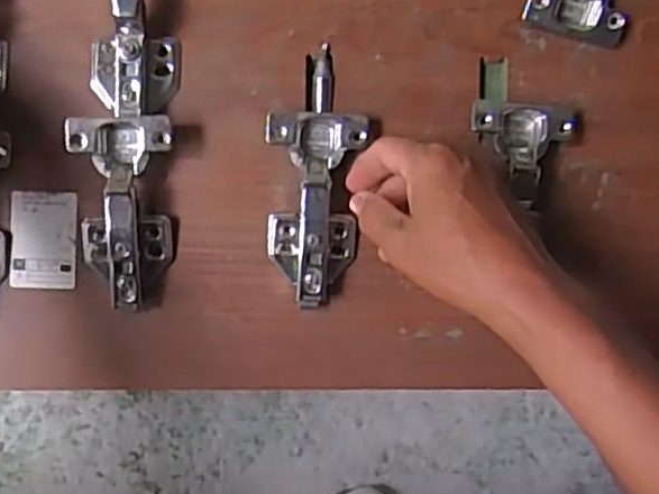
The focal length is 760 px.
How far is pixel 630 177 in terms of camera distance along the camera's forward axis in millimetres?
489

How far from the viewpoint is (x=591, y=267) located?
49.1 centimetres

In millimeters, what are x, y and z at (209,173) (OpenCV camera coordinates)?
(-75, -45, 466)

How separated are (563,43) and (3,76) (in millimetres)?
342

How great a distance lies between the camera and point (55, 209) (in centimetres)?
45.8

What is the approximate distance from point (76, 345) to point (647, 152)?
377 millimetres

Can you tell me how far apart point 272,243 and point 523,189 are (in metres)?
0.153

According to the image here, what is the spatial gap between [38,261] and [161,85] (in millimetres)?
132

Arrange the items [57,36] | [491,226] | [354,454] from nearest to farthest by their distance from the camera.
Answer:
[491,226] → [57,36] → [354,454]

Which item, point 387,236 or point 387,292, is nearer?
point 387,236

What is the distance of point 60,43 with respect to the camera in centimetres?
45.2

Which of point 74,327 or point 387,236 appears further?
point 74,327

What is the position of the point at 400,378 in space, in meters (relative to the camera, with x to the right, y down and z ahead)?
(0.044, 0.083, 0.486)

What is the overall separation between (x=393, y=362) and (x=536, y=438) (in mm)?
116

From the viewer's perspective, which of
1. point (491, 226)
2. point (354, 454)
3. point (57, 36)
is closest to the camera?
point (491, 226)

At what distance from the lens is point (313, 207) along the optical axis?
1.477 ft

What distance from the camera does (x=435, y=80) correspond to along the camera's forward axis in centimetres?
47.3

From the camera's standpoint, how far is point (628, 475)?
315mm

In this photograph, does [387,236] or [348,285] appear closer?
[387,236]

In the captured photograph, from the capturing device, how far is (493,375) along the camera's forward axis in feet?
1.599

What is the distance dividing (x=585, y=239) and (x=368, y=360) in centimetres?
15.7

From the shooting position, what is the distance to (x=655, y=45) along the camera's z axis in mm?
483

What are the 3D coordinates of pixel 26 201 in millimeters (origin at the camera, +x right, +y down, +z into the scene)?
(-186, -28, 455)
